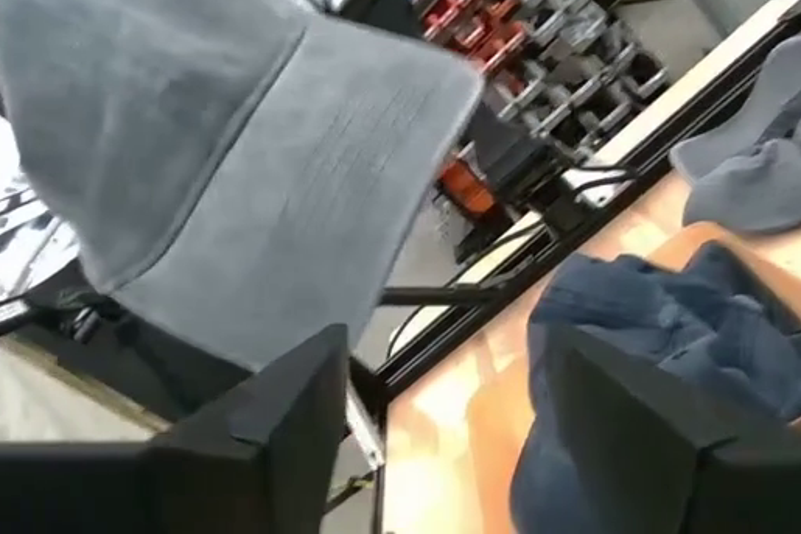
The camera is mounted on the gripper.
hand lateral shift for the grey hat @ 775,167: Right by 30.3 centimeters.
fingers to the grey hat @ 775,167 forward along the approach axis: 31.5 centimeters.
